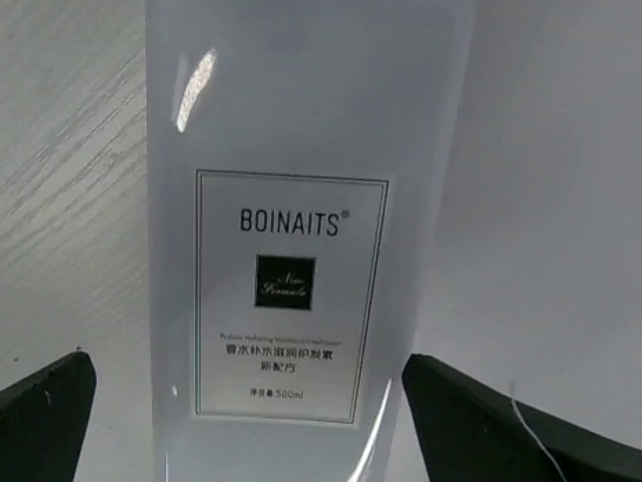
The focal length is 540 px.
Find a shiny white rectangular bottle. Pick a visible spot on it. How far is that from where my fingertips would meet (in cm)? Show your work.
Where the fingertips would meet: at (252, 370), depth ≈ 14.9 cm
Shiny white rectangular bottle: at (305, 90), depth ≈ 12.0 cm
Forward = object depth − fingertip depth = 12.0 − 14.9 = -2.9 cm
Right of the fingertips ≈ 1.2 cm
Down from the fingertips ≈ -6.6 cm
Straight-line distance = √(forward² + right² + down²) = √((-2.9)² + 1.2² + (-6.6)²) = 7.3 cm
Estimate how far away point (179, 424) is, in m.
0.156
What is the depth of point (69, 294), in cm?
19.2
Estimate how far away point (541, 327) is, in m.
0.195
